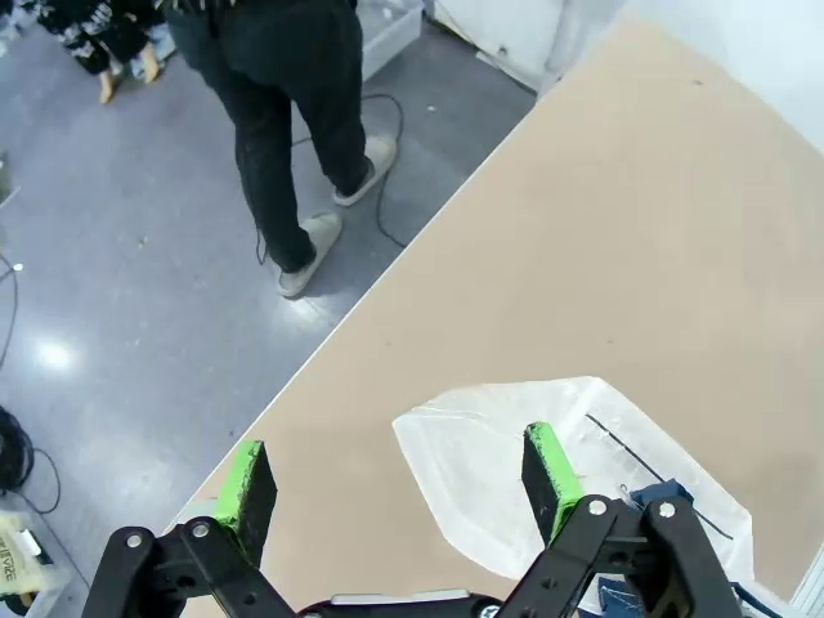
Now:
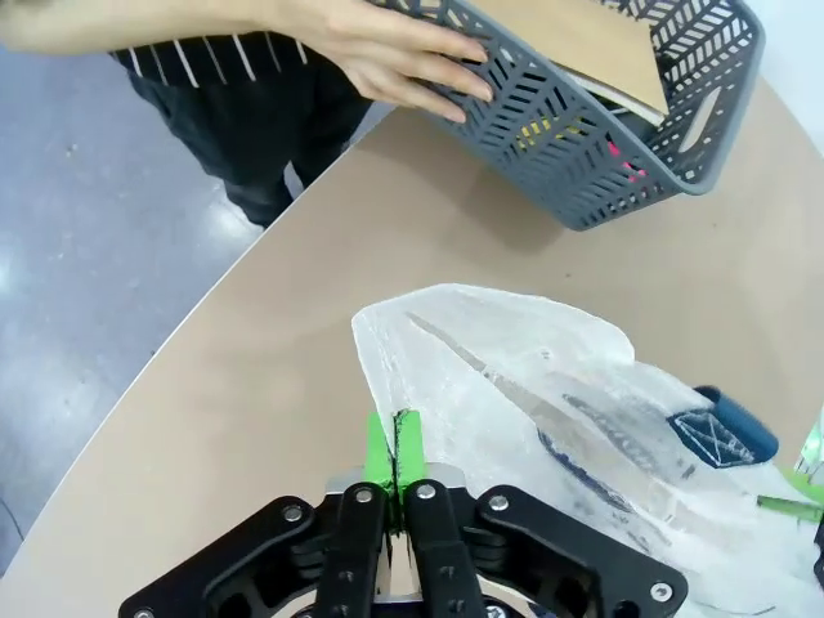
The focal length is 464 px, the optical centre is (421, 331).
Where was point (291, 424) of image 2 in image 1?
[367, 495]
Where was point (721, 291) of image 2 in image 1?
[758, 343]
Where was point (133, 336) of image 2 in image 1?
[211, 419]
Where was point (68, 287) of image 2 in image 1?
[147, 372]
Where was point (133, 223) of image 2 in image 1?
[208, 312]
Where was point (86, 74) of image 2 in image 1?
[151, 168]
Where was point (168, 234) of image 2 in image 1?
[242, 323]
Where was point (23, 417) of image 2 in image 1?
[102, 492]
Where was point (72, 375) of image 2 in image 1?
[152, 454]
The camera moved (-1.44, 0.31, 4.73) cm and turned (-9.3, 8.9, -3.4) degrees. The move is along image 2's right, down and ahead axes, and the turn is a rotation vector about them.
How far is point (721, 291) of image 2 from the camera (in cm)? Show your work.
In image 1: (758, 343)
Lens distortion: too large to triangulate
Estimated depth ≈ 40.1 cm
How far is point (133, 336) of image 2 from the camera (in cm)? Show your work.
In image 1: (211, 419)
Lens distortion: too large to triangulate
Estimated depth ≈ 118.2 cm
